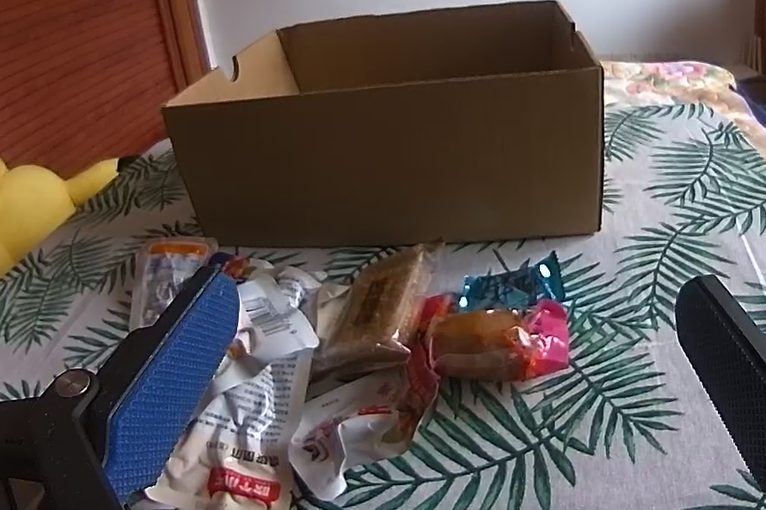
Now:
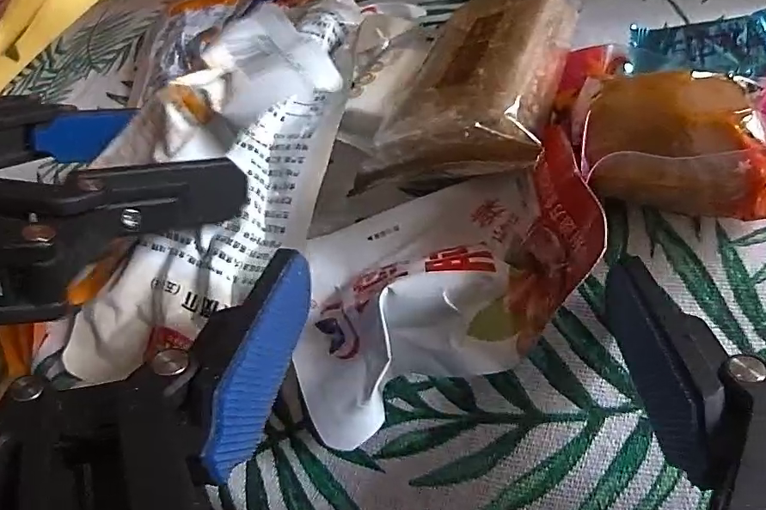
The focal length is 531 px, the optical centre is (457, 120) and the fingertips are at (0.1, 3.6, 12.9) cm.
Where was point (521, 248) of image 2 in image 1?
[403, 403]
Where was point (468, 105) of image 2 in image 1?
[371, 334]
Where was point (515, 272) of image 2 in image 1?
[401, 413]
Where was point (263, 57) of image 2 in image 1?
[269, 318]
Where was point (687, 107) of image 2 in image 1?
[481, 330]
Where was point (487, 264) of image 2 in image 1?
[387, 410]
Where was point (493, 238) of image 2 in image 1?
[389, 400]
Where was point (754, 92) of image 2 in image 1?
[527, 315]
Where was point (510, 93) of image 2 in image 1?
[393, 327]
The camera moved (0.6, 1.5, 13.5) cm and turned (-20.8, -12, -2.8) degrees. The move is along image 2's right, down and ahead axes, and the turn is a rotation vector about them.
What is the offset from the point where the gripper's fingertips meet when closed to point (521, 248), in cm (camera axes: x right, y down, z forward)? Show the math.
In image 1: (403, 403)
Lens distortion: too large to triangulate
Depth ≈ 11.6 cm
Right of the camera = (x - centre x) · depth / focal length = (521 - 457) · 11.6 / 531 = 1.4 cm
Down from the camera = (y - centre y) · depth / focal length = (248 - 120) · 11.6 / 531 = 2.8 cm
From the fingertips = (right, down, depth) - fingertips = (1.4, 2.8, 11.6) - (0.1, 3.6, 12.9) = (1.3, -0.8, -1.3) cm
Is that point where the fingertips would close? maybe
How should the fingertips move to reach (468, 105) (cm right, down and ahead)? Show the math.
In image 1: (371, 334)
Lens distortion: too large to triangulate
Depth ≈ 13.7 cm
Right of the camera = (x - centre x) · depth / focal length = (468 - 457) · 13.7 / 531 = 0.3 cm
Down from the camera = (y - centre y) · depth / focal length = (105 - 120) · 13.7 / 531 = -0.4 cm
From the fingertips = (right, down, depth) - fingertips = (0.3, -0.4, 13.7) - (0.1, 3.6, 12.9) = (0.2, -4.0, 0.8) cm
Is that point where the fingertips would close? no
